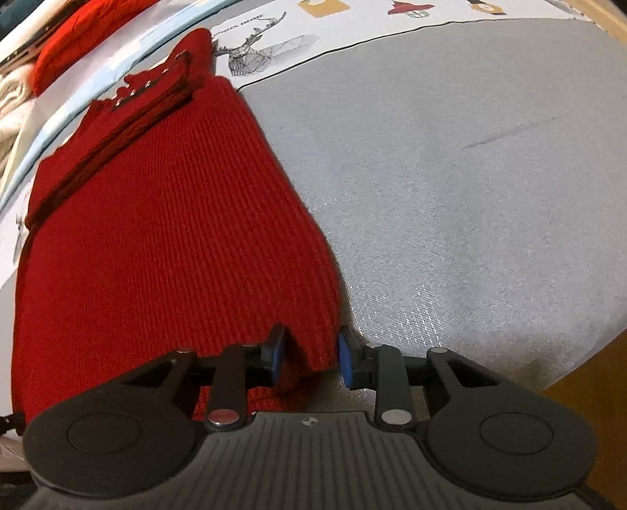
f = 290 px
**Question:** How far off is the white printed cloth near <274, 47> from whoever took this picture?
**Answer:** 31.2 cm.

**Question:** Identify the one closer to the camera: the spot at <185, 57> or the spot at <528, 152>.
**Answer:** The spot at <528, 152>.

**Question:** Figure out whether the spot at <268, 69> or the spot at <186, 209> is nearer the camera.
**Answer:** The spot at <186, 209>.

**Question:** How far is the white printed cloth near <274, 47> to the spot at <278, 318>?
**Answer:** 35.5 cm.

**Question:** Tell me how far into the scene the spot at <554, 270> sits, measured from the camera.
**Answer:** 14.3 cm.

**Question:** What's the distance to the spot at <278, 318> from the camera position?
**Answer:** 15.6 cm.

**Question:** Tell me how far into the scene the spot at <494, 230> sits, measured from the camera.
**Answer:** 16.4 cm.

